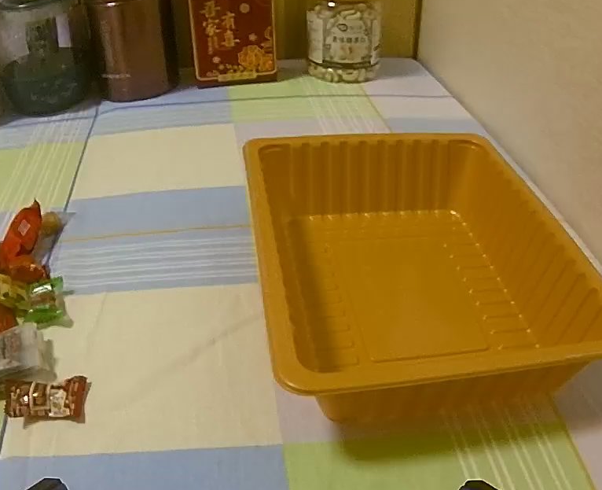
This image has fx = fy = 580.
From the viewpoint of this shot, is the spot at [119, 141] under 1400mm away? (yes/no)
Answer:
Yes.
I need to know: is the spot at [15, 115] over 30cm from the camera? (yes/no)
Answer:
Yes.
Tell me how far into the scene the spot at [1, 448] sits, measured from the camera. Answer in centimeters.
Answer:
About 31cm.
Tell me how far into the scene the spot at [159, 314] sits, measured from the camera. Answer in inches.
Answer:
About 16in.
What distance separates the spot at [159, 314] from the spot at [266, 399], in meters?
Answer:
About 0.11m.
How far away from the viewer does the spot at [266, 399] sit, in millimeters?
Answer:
About 346mm.
